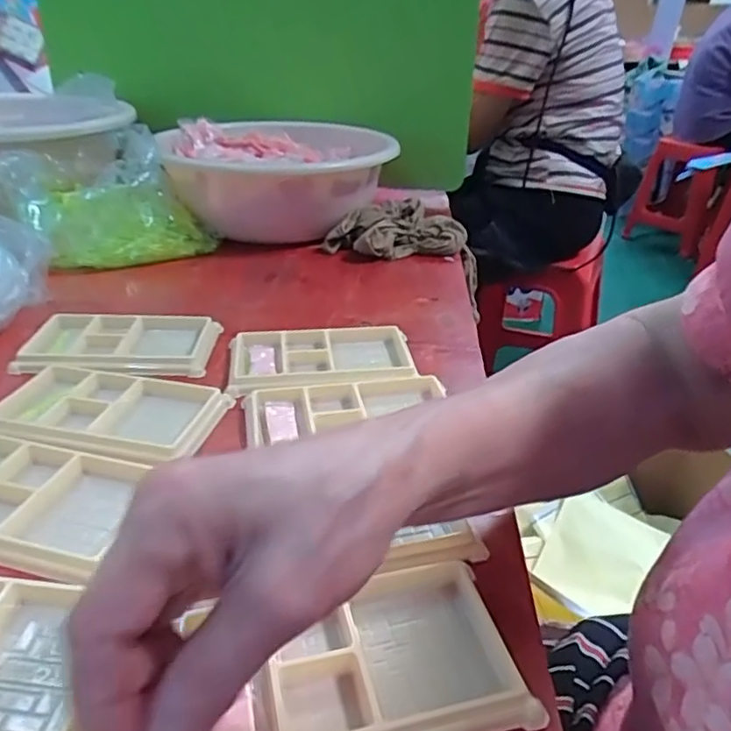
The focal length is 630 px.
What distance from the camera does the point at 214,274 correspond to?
618 mm

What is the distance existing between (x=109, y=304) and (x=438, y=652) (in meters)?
0.437

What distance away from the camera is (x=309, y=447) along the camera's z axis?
0.202 meters

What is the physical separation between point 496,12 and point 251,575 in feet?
4.134

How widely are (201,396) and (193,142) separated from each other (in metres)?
0.445

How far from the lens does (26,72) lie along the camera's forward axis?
0.963 meters

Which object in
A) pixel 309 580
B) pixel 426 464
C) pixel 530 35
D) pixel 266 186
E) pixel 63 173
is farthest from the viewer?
pixel 530 35

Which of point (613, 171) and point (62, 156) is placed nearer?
point (62, 156)

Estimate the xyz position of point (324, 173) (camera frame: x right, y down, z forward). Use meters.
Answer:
(-0.041, -0.192, 0.628)

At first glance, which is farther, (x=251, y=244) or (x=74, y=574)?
(x=251, y=244)

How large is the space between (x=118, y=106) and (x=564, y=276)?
0.899 meters

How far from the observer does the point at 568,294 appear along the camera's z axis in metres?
1.316

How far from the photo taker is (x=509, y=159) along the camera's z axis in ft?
4.173

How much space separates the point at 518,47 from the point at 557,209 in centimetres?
31.2

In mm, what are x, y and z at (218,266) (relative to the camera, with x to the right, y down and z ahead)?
(-149, -100, 638)

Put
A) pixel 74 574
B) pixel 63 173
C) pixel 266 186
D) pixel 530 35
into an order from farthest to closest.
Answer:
pixel 530 35, pixel 63 173, pixel 266 186, pixel 74 574

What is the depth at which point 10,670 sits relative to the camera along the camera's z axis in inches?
9.94

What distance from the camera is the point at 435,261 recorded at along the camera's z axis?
0.677 m

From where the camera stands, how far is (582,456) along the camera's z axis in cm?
30.1

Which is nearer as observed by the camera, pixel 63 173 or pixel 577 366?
pixel 577 366

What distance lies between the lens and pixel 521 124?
4.119ft

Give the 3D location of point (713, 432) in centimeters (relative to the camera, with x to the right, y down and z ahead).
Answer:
(18.3, 3.5, 33.1)

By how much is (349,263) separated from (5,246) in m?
0.312
